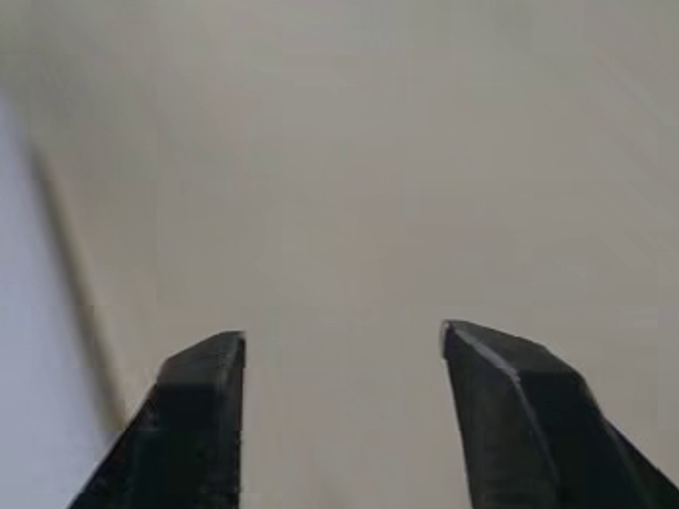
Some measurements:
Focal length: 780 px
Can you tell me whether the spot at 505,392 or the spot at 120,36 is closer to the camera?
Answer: the spot at 505,392
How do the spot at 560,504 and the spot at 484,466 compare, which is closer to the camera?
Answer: the spot at 560,504
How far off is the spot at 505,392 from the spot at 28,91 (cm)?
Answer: about 25.6 cm
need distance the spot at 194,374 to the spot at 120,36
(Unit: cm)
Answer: about 26.2 cm
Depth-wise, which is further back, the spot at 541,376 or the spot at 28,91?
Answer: the spot at 28,91
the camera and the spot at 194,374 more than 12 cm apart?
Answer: no
